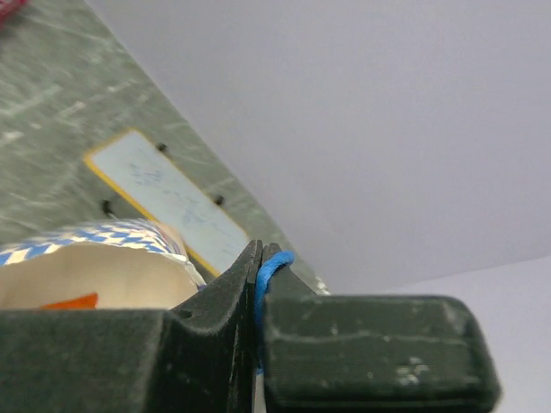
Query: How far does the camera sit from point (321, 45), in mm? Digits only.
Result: 539
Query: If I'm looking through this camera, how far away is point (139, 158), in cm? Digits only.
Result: 55.4
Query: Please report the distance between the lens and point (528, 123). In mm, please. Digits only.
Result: 476
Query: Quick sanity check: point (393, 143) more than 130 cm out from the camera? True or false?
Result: False
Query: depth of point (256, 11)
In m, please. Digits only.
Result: 0.551
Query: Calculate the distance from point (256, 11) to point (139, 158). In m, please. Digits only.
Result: 0.295
